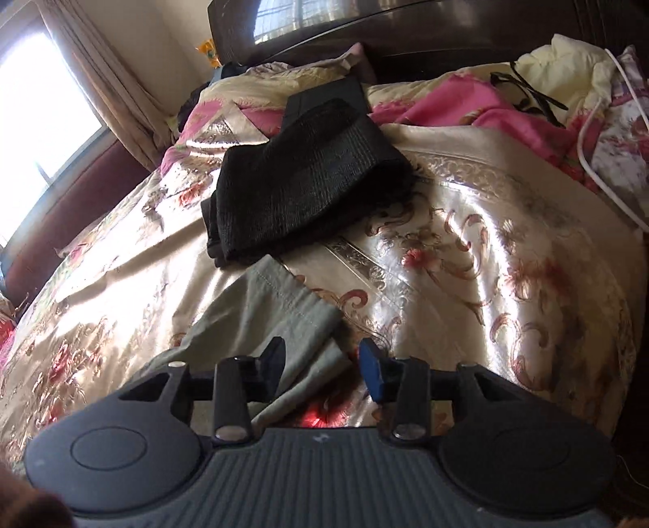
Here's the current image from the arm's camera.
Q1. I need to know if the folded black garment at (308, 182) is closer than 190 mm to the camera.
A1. no

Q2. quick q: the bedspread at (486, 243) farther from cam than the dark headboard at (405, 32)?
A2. no

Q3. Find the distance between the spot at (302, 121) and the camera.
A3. Depth: 37.7 cm.

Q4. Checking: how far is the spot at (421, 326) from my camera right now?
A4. 16.3 cm or so.

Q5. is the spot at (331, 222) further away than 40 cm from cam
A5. no

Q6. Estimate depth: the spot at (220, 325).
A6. 23.2 cm from the camera.

